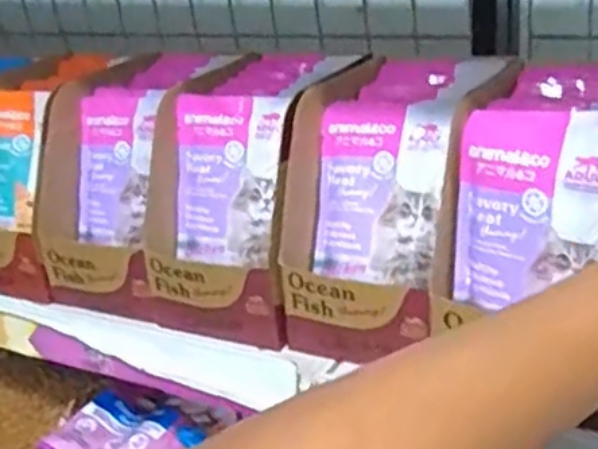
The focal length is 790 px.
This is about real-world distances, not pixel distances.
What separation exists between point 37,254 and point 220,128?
6.67 inches

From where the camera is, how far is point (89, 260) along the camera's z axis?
0.558m

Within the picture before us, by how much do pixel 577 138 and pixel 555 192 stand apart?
0.029 metres

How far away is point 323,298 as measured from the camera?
0.473 metres

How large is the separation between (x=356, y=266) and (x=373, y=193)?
1.83 inches

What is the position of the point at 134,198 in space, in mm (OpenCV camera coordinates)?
(-119, -18, 569)

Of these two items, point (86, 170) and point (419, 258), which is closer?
point (419, 258)

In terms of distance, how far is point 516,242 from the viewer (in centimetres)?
41.5

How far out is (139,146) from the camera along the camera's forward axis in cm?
56.8

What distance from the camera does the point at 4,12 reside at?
1.069 metres

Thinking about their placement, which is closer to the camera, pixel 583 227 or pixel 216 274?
pixel 583 227

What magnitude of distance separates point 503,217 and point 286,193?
0.449ft

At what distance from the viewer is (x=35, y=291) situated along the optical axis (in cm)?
60.1

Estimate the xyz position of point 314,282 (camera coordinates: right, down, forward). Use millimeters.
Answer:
(9, 35, 473)

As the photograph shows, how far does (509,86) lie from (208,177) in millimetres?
207

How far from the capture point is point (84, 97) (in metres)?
0.594

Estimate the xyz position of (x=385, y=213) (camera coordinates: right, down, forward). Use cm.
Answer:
(5.4, -0.7, 48.6)

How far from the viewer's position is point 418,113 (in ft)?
1.605

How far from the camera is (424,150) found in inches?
18.94

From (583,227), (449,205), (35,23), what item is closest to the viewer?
(583,227)

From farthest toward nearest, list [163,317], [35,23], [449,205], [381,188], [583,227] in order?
[35,23] > [163,317] > [381,188] > [449,205] > [583,227]

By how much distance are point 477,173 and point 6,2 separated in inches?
33.18

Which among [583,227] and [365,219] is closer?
[583,227]
